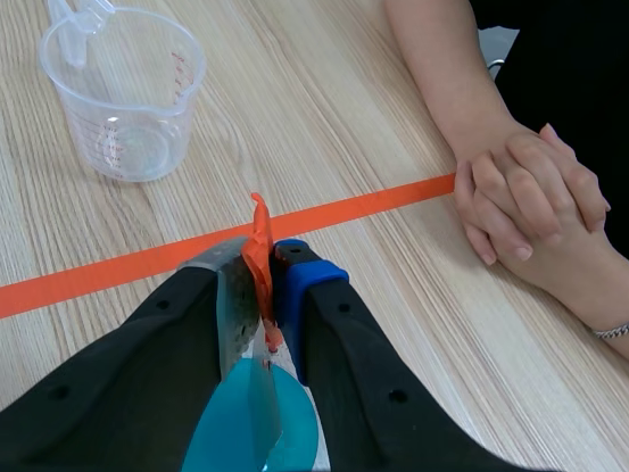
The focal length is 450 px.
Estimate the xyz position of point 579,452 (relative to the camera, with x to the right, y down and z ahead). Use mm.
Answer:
(194, 158, 321)

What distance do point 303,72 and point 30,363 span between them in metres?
0.344

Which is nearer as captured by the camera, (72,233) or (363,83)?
(72,233)

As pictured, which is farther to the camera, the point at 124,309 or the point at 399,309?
the point at 399,309

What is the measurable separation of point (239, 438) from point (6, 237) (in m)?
0.193

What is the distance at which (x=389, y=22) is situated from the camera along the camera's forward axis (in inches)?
21.49

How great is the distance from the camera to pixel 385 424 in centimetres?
6.1

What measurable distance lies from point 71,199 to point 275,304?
244 mm

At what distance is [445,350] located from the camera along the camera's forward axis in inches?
13.04

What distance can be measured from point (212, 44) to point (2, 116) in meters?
0.194

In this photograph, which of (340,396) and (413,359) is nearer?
(340,396)

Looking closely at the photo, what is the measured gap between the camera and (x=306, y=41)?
18.74 inches

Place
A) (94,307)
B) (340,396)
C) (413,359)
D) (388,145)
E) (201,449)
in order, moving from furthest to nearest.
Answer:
(388,145) → (413,359) → (94,307) → (201,449) → (340,396)

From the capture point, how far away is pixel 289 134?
0.397 metres

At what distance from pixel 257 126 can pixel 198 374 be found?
1.054ft

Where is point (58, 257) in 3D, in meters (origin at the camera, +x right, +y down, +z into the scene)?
(-0.163, 0.014, 0.280)

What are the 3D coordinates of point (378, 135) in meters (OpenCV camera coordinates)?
(0.061, -0.096, 0.433)

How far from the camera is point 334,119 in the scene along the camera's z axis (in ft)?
1.395

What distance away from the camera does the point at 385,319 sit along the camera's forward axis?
1.082 feet

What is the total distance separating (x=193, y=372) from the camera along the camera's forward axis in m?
0.093

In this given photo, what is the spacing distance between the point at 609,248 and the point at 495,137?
13.1 centimetres

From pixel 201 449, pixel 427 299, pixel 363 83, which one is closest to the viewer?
pixel 201 449

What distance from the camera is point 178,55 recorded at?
1.002ft
